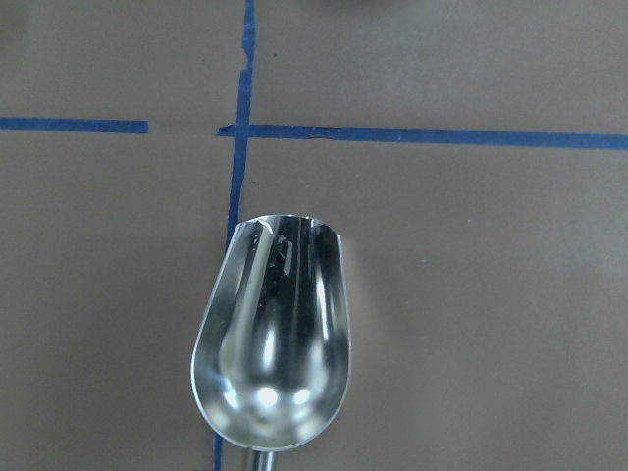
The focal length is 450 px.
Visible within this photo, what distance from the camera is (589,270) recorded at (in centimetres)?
30.0

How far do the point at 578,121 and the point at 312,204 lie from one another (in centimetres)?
18.9

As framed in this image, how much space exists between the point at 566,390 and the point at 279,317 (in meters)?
0.194

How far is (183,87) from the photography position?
0.341 meters

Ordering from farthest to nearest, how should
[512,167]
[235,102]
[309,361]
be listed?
[235,102] → [512,167] → [309,361]

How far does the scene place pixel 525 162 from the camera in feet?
1.013

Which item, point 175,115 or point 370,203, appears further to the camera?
point 175,115

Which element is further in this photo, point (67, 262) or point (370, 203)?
point (67, 262)

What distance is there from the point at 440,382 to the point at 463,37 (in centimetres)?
23.9

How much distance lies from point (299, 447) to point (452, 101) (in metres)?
0.263

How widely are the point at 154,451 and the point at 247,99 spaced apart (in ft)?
0.864

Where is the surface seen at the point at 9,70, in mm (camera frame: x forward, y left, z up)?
(359, 243, 130)

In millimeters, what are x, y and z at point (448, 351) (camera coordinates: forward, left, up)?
(306, -90, -80)

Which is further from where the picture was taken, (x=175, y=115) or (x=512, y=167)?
(x=175, y=115)

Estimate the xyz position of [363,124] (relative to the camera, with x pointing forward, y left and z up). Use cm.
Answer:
(32.3, -3.4, 7.8)

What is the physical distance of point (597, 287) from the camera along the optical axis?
298 millimetres

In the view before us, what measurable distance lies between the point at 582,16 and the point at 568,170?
4.26 inches

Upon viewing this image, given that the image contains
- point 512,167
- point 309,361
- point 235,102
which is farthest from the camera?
point 235,102

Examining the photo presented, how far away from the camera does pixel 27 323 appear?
34.2 centimetres

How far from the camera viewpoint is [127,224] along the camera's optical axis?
339 millimetres

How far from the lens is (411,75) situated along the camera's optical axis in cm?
32.1

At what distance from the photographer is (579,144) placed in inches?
12.03

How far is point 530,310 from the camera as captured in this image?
0.992ft
